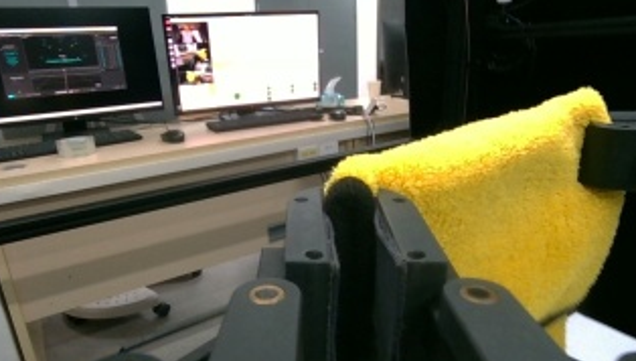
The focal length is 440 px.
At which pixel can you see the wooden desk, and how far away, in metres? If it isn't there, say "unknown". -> [177, 161], 1.3 m
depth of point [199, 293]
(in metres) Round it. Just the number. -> 1.9
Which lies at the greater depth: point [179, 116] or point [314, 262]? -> point [179, 116]
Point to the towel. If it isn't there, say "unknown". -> [501, 191]
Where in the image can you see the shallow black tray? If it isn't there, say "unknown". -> unknown
